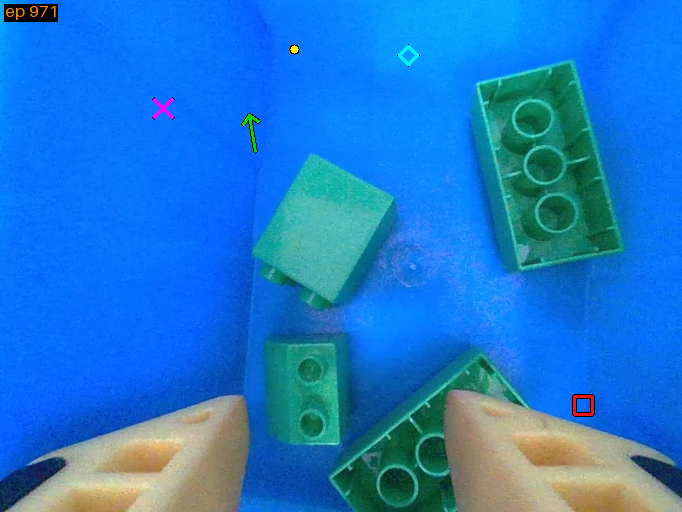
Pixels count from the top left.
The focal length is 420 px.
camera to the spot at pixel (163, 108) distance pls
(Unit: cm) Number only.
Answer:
11.6
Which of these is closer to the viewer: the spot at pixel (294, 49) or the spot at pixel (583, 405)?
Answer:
spot at pixel (583, 405)
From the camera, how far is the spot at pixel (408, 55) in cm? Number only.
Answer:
16.4
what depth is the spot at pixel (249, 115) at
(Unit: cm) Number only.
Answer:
16.0
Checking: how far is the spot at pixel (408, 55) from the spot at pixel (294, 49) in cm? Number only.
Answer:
4.7
